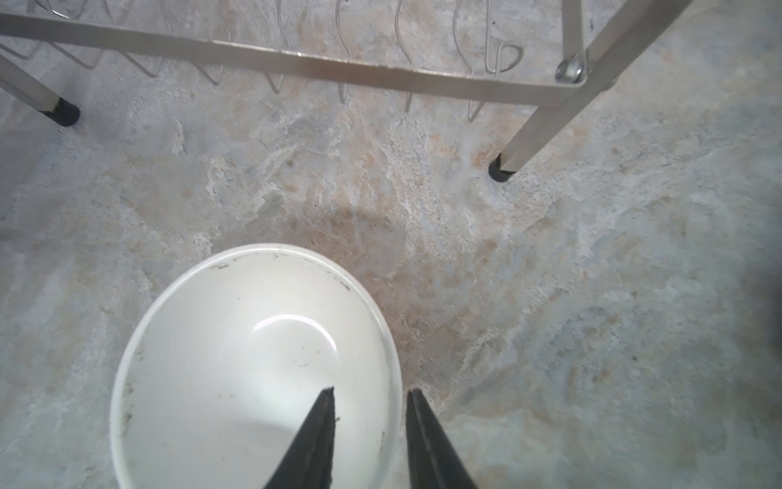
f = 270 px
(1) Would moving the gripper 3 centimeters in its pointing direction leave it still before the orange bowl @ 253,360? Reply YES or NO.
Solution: YES
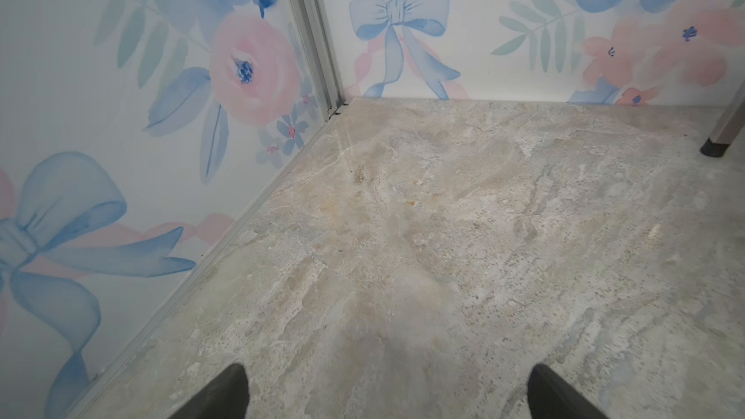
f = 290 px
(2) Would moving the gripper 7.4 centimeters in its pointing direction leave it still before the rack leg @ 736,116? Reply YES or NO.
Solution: YES
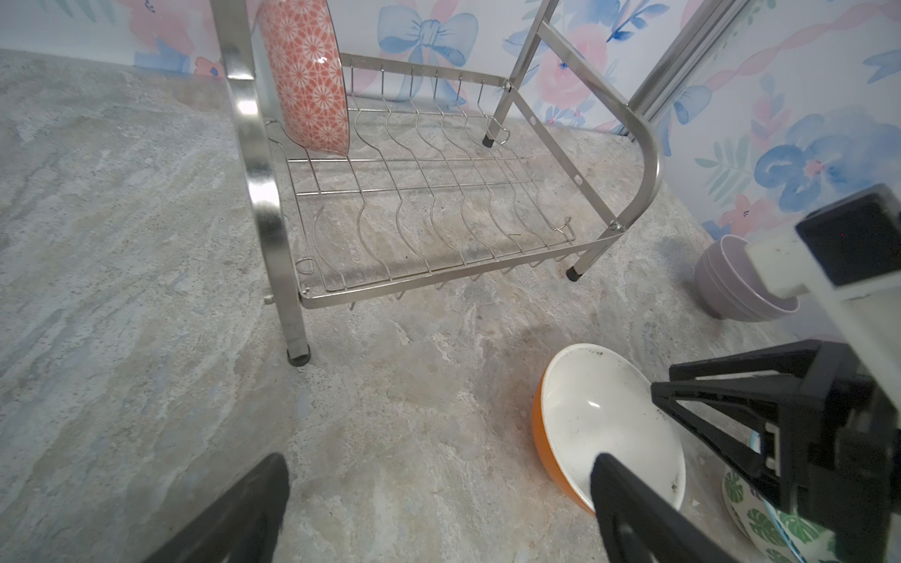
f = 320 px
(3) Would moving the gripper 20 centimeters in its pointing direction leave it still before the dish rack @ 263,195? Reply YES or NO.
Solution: NO
